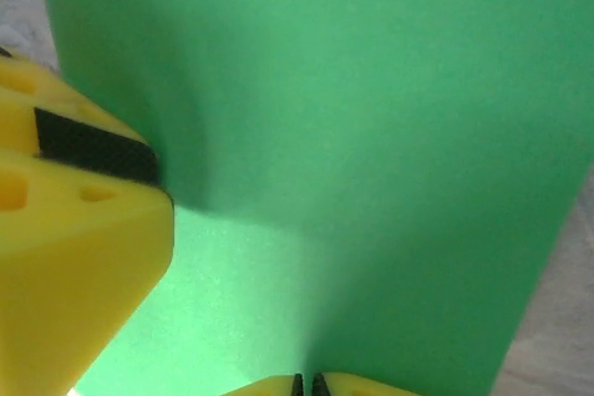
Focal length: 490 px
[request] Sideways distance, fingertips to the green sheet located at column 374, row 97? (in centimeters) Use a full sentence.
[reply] For the fingers to line up with the green sheet, the hand should shift 0.9 cm to the right.
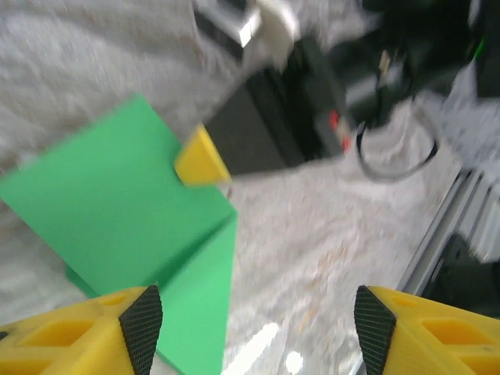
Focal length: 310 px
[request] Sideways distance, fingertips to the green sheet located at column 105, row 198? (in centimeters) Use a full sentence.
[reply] For the fingers to line up with the green sheet, the hand should shift 8.8 cm to the left.
